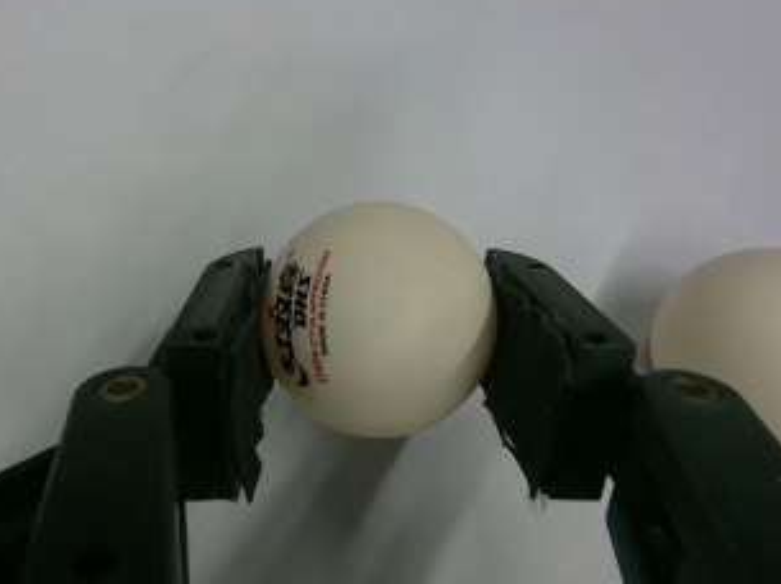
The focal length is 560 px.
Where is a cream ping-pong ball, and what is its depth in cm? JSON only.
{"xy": [377, 300], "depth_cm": 6.8}
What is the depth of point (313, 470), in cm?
12.0
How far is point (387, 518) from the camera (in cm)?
11.6
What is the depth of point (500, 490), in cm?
11.9
